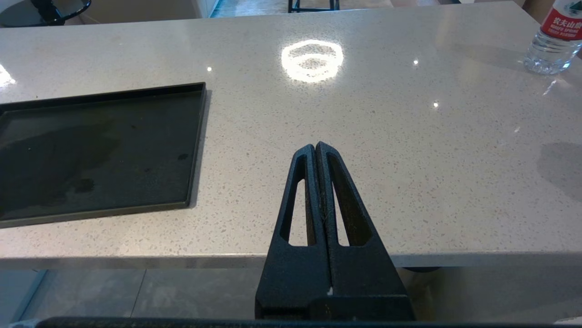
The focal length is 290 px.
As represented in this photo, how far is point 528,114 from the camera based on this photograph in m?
0.425

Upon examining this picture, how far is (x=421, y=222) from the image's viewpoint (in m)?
0.327

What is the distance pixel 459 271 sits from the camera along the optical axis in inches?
32.99

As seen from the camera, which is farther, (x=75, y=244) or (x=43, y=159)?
(x=43, y=159)

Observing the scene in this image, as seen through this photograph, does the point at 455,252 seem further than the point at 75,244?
No

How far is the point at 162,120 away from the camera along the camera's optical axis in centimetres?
45.8

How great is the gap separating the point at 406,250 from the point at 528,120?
11.57 inches

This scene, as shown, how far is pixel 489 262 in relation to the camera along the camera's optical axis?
0.313 meters

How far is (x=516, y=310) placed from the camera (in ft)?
2.024

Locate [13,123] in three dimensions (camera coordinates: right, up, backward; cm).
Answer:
(-45.6, 7.4, -47.3)

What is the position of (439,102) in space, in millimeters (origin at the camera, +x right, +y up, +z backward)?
(232, 103, -452)

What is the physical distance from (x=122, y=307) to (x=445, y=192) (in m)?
1.181

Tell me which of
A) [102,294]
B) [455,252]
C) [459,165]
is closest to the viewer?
[455,252]

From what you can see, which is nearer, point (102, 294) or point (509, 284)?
point (509, 284)

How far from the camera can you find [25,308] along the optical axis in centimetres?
104.6

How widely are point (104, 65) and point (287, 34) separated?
37.7 cm

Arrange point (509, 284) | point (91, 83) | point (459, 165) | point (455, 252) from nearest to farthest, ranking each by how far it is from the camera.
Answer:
point (455, 252) < point (459, 165) < point (91, 83) < point (509, 284)

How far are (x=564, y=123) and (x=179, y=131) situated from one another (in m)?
0.559

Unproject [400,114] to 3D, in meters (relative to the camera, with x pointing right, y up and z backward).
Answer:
(0.165, 0.081, -0.439)

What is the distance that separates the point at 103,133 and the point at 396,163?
43.7 cm

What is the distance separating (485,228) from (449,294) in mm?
718

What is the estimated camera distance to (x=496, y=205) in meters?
0.335

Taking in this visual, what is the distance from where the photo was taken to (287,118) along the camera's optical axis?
0.447 m
